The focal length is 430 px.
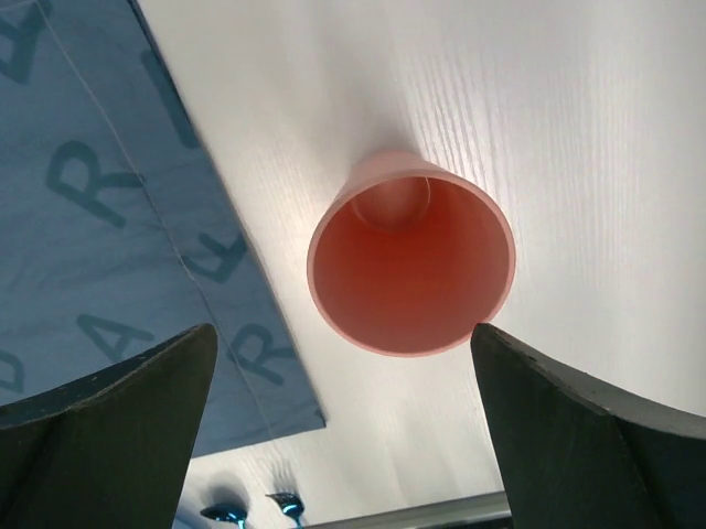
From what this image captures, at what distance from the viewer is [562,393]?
3.40 inches

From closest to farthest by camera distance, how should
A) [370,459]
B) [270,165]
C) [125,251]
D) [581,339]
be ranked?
1. [270,165]
2. [125,251]
3. [581,339]
4. [370,459]

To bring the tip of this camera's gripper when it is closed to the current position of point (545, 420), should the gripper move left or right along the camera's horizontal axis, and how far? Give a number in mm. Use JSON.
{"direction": "right", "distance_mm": 46}

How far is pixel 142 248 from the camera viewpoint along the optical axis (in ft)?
1.01

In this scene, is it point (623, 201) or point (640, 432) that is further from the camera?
point (623, 201)

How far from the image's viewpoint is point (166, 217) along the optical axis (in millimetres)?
299

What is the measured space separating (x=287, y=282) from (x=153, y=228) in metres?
0.10

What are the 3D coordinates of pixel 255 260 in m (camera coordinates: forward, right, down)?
(0.312, -0.070, -0.005)

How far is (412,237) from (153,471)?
8.75 inches

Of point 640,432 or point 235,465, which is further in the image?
point 235,465

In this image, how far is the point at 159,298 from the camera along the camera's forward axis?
326mm

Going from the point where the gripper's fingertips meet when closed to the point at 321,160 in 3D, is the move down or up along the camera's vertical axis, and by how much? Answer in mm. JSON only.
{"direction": "up", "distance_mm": 91}

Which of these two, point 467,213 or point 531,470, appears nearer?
point 531,470

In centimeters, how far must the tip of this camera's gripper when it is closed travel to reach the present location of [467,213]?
11.2

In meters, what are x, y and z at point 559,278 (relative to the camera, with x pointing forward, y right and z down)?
(0.319, 0.154, 0.007)

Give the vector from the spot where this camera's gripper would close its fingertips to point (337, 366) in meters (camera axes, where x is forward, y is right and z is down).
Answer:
(0.206, -0.009, 0.060)

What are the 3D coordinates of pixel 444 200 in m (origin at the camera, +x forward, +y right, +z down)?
(0.275, 0.058, -0.043)

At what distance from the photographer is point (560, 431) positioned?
3.43 inches

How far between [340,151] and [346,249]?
0.07 metres

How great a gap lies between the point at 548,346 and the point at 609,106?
0.18 m

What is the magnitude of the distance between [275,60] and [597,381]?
9.67 inches

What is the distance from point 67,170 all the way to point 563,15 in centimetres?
32.6

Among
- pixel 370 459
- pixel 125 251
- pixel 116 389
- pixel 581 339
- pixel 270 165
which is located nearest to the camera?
pixel 116 389

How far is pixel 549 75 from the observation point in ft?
0.86

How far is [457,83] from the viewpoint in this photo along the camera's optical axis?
0.867 feet

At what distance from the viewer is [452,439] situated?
390mm

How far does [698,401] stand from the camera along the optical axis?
1.217ft
